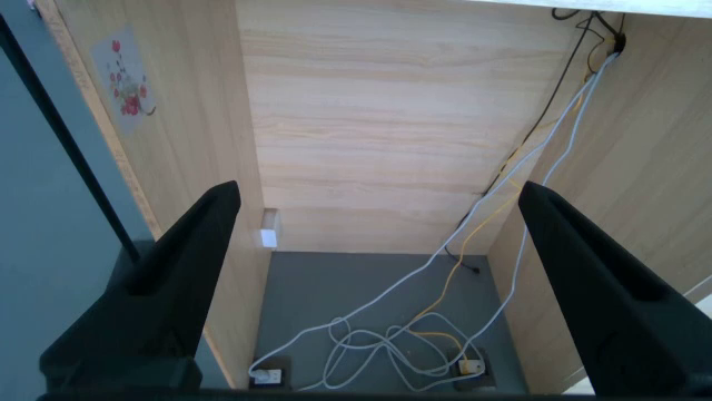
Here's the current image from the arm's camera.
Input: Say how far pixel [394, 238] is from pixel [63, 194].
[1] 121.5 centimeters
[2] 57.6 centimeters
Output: [1]
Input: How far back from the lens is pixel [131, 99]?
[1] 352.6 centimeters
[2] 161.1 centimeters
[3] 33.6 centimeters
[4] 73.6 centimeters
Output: [3]
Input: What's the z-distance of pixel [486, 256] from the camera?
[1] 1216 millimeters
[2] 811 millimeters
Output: [1]
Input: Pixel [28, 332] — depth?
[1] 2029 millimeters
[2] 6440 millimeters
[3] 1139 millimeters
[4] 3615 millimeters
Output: [3]
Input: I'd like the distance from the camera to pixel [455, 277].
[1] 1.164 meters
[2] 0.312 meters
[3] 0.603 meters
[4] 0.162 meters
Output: [1]
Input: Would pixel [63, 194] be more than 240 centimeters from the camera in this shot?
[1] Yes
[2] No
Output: [2]
